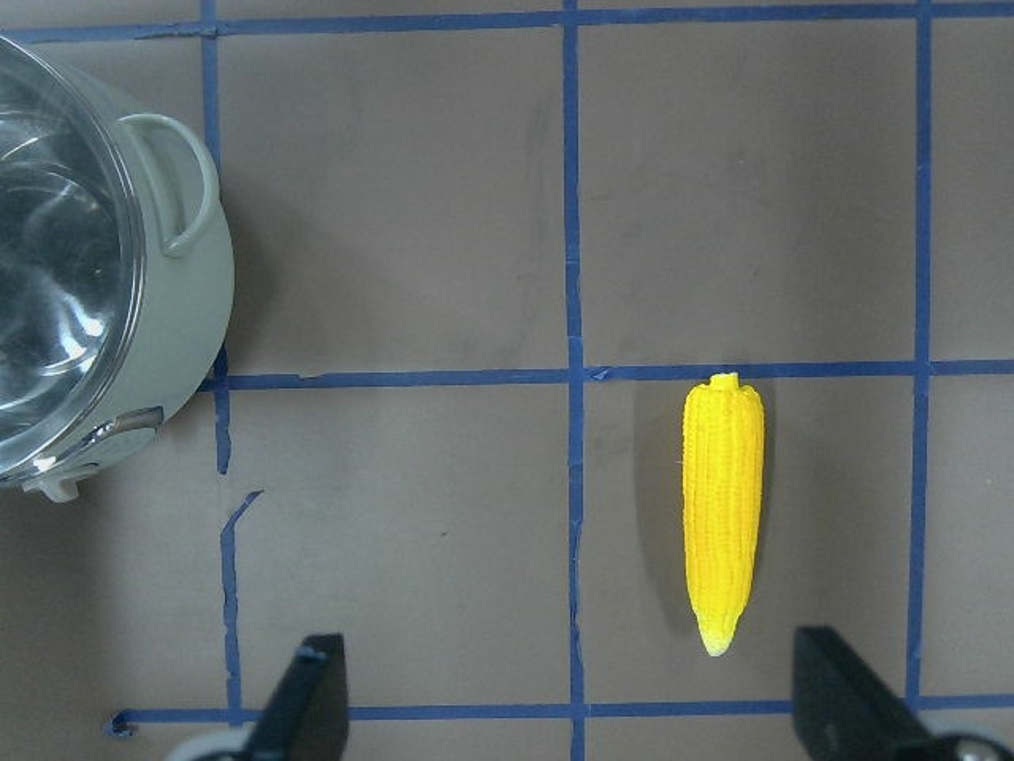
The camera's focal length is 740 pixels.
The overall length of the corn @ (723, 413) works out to 18.4cm.
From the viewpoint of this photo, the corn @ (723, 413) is 46.0cm away.
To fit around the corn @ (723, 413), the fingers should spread 4.8cm.
